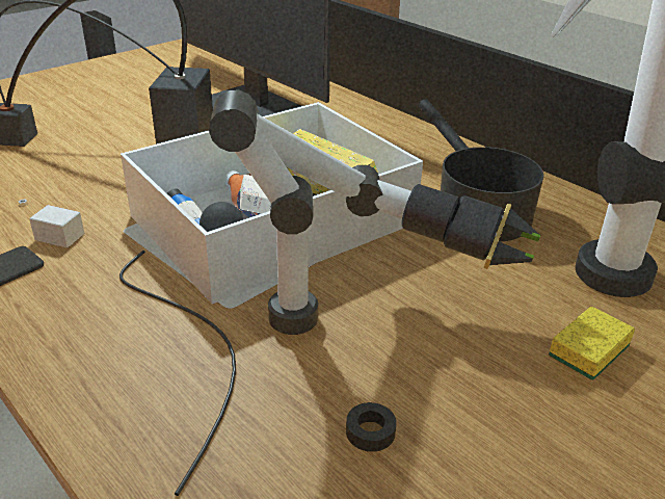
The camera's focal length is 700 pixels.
**Question:** What's the camera's distance to the block at column 57, row 226?
**Answer:** about 112.1 centimetres

**Question:** I'm trying to figure out if the surface at column 20, row 130 or the sponge at column 591, row 342 is closer to the camera. Which?
**Answer:** the sponge at column 591, row 342

**Question:** So how far away from us is the surface at column 361, row 258 in this picture?
**Answer:** about 113.5 centimetres

